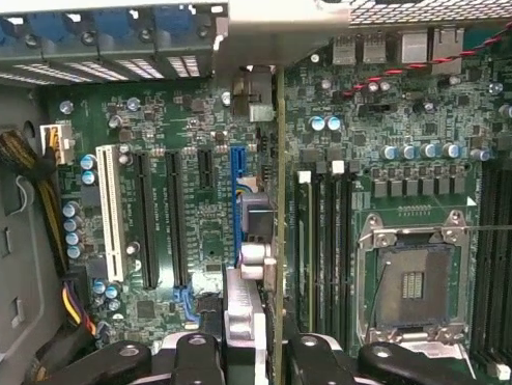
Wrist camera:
Can I get the width of the empty CPU socket seen at 412,285?
4.6 cm

If you measured from the camera, would the gpu seen at 248,318 or the green motherboard seen at 199,118 be closer?
The gpu

how far is it the empty CPU socket seen at 412,285 to the gpu seen at 248,318
20.0 cm

depth from camera for the empty CPU socket seen at 412,285
27.8 cm

